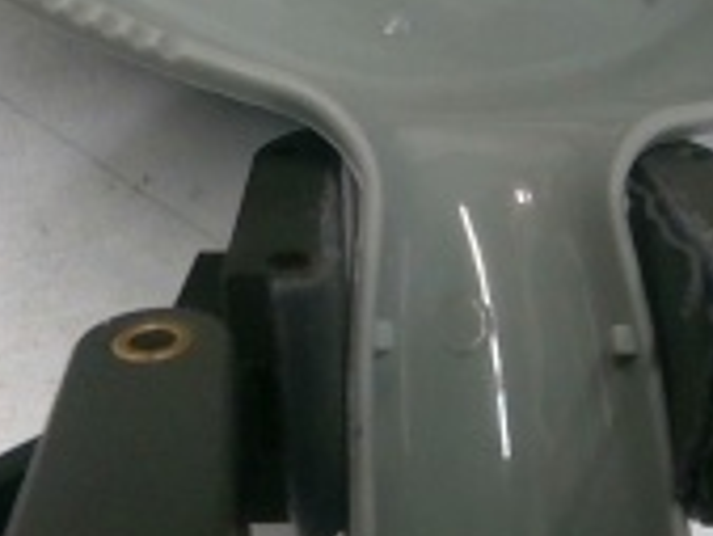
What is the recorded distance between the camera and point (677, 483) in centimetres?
8.1

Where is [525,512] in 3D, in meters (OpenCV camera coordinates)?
(0.015, 0.022, 0.080)

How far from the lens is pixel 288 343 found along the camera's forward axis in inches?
3.05

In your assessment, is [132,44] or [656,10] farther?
[656,10]

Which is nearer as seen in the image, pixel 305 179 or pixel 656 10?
pixel 305 179

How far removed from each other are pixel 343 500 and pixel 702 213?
0.043 meters

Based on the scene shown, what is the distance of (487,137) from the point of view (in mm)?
101

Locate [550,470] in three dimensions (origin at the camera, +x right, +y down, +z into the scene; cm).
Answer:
(1.8, 1.8, 8.2)

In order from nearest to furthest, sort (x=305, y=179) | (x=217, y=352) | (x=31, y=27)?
(x=217, y=352) → (x=305, y=179) → (x=31, y=27)

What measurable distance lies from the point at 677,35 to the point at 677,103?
1.03 inches

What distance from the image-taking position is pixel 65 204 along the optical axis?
4.87 inches

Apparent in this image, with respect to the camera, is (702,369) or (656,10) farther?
(656,10)

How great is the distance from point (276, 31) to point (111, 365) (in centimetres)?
6.8

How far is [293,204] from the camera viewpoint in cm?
9.0

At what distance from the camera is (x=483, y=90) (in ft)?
0.402

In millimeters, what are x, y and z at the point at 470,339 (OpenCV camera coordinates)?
(11, 7, 88)

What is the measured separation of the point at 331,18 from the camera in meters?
0.129

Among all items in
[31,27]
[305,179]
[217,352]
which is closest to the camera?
[217,352]

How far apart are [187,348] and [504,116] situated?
0.167 ft

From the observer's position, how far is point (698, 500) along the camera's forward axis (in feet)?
0.266

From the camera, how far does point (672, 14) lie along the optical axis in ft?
0.444

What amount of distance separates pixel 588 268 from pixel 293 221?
0.030m

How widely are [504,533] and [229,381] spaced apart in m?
0.028
